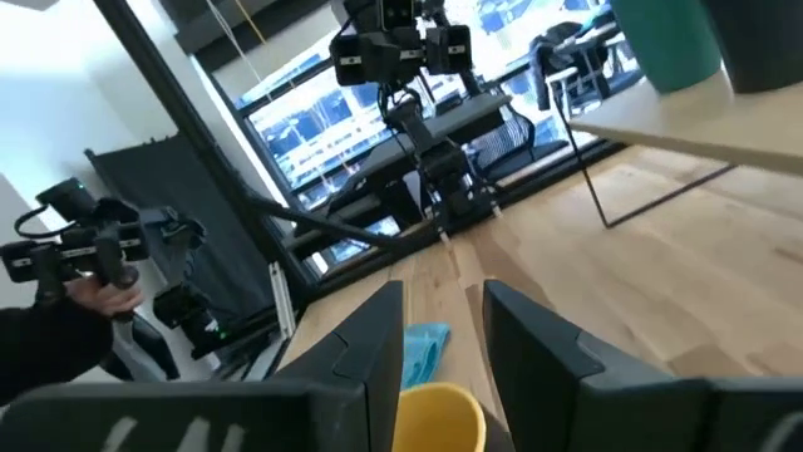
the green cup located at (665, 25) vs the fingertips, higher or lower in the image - Higher
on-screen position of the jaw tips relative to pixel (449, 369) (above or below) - Above
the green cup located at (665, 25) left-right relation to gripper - Right
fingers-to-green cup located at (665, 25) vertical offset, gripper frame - Up: 3.8 in
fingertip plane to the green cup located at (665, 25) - 11.3 in
